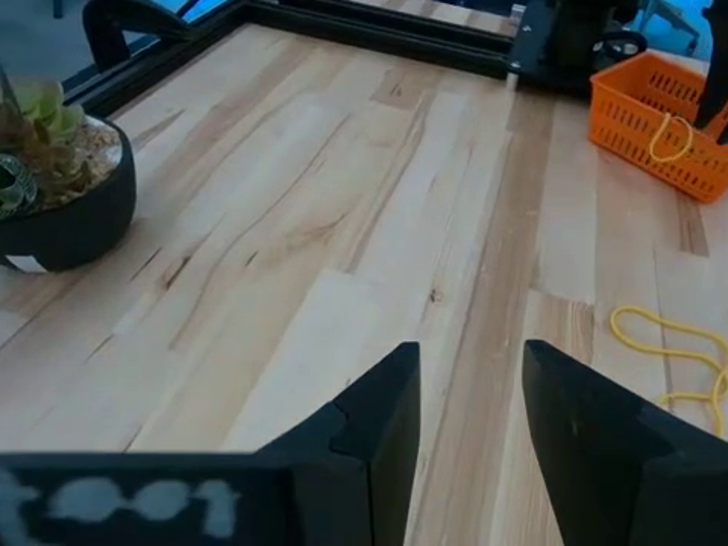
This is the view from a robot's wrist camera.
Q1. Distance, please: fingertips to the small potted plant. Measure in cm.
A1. 25.0 cm.

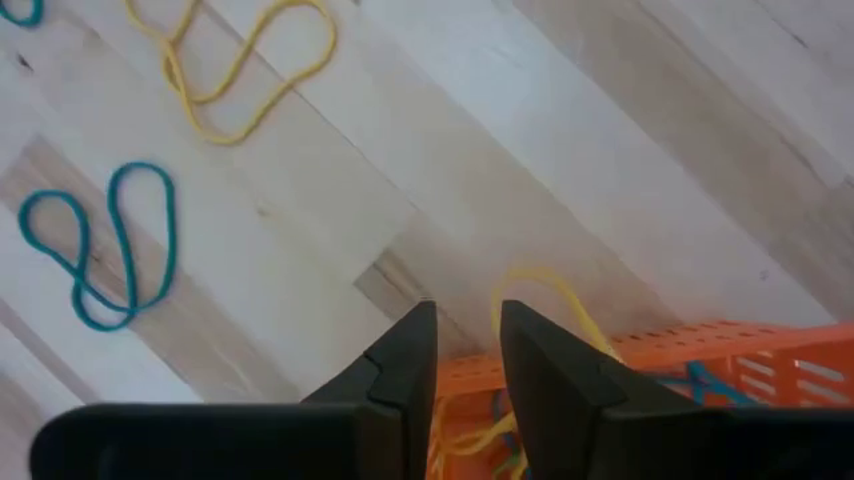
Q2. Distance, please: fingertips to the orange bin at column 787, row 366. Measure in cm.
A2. 14.0 cm.

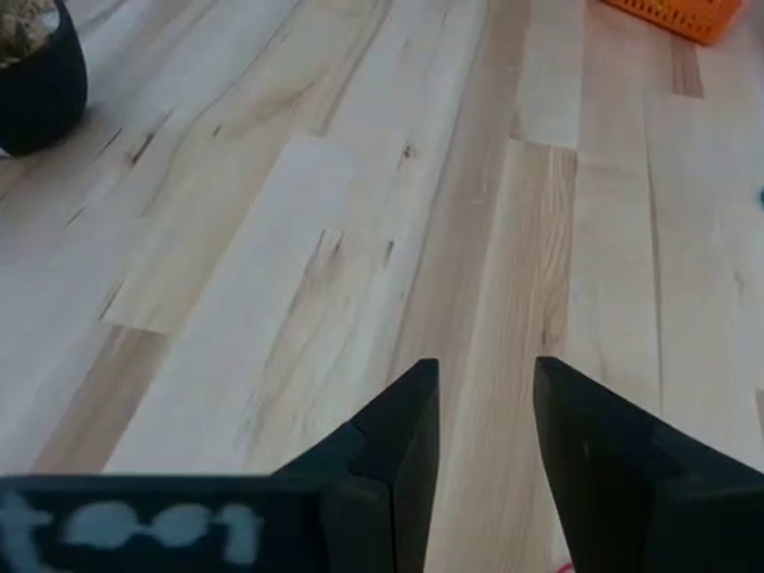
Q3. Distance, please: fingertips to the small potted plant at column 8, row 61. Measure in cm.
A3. 29.9 cm.

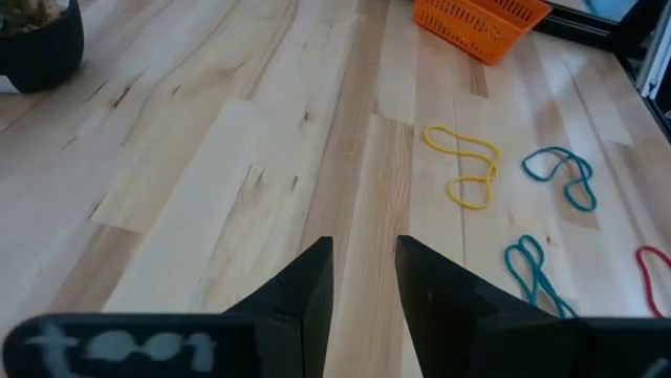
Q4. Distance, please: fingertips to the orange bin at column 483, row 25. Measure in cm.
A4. 40.3 cm.

